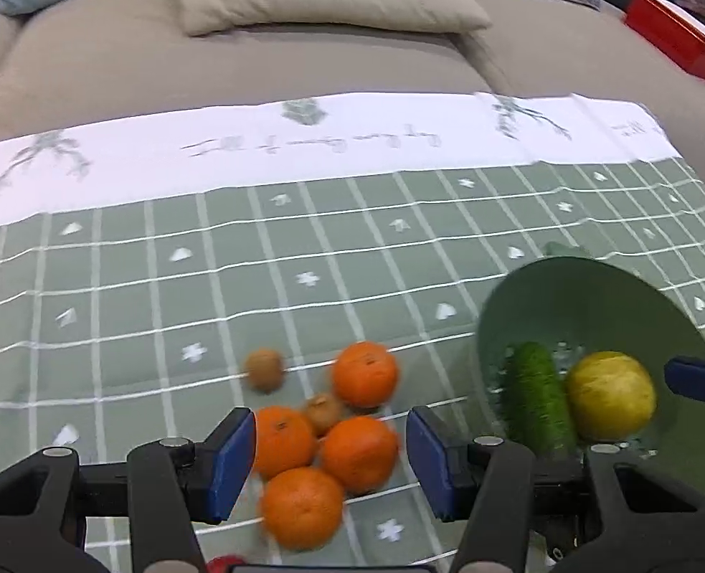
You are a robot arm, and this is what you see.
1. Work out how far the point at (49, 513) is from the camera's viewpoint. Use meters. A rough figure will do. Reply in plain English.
The distance from the camera to the point at (49, 513) is 0.07 m.
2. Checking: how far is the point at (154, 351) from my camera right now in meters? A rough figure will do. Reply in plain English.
Measured from the camera, the point at (154, 351) is 0.36 m away.
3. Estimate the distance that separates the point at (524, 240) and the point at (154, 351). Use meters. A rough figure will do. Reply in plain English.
Going straight from the point at (524, 240) to the point at (154, 351) covers 0.34 m.
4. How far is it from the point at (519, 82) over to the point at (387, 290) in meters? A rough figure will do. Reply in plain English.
A straight line from the point at (519, 82) to the point at (387, 290) would be 0.49 m long.
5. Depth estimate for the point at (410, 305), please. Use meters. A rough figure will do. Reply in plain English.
Measured from the camera, the point at (410, 305) is 0.42 m away.
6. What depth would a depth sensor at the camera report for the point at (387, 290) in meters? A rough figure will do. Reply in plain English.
From the lens, the point at (387, 290) is about 0.42 m away.
